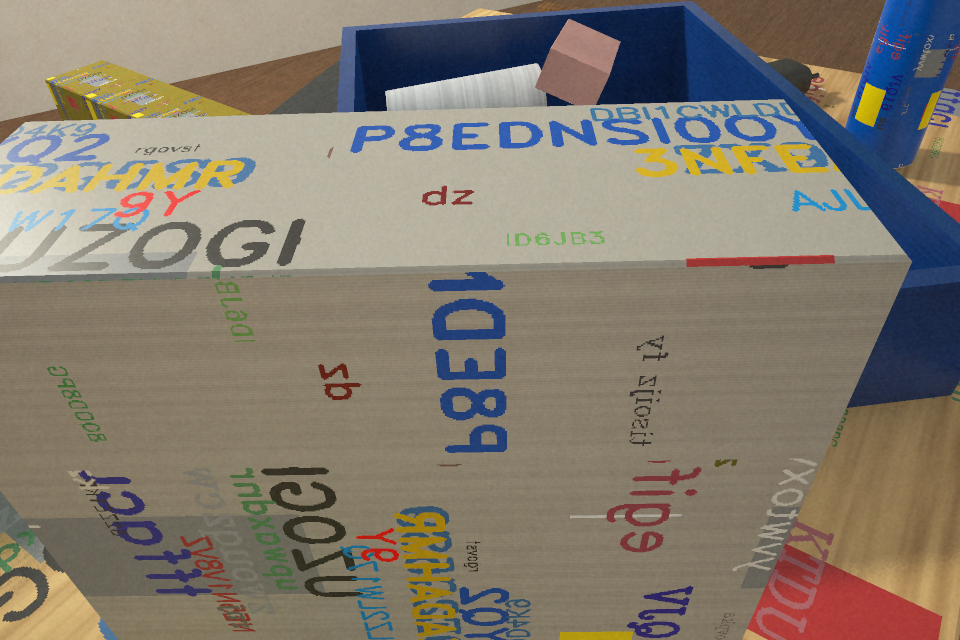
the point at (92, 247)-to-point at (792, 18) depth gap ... 115.4 inches
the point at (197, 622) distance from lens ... 7.1 inches
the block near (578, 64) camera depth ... 18.2 inches
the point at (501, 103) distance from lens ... 19.5 inches
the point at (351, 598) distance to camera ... 6.8 inches
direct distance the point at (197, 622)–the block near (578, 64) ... 15.7 inches
